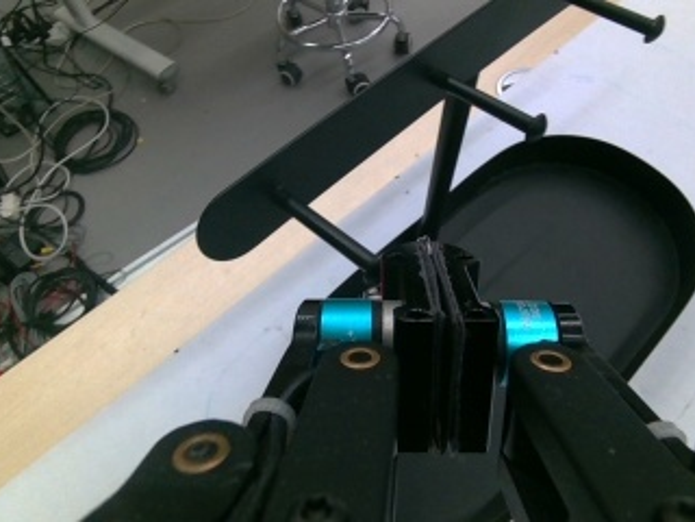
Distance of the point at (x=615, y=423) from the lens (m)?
That's 0.056 metres.

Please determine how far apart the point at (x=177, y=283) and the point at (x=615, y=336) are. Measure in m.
About 0.306 metres.

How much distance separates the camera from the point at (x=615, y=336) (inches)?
The depth is 11.3 inches.

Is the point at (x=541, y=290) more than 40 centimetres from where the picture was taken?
Nope

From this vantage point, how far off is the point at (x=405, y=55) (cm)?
The camera is 142.5 centimetres from the point at (x=405, y=55).

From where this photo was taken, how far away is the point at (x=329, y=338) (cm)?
Looks like 8.6 centimetres.

